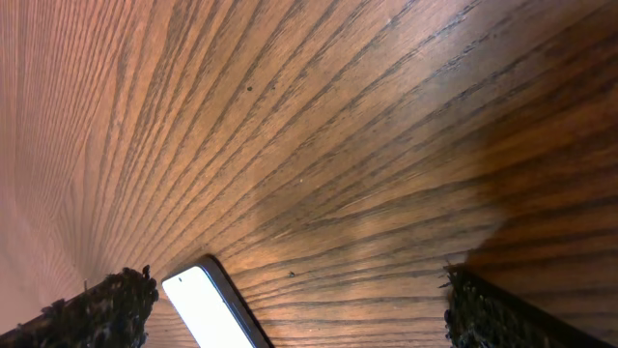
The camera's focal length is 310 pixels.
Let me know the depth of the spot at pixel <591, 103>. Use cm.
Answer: Estimated at 6.6 cm.
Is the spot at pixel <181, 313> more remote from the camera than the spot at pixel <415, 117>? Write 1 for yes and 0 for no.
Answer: 1
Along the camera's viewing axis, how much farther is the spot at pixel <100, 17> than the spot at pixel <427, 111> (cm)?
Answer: It's 7.3 cm deeper.
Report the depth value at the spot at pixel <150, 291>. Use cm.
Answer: Its depth is about 9.4 cm.
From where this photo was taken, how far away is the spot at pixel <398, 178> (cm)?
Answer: About 9.7 cm.
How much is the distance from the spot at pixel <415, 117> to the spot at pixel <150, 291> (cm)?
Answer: I'd say 9.4 cm.
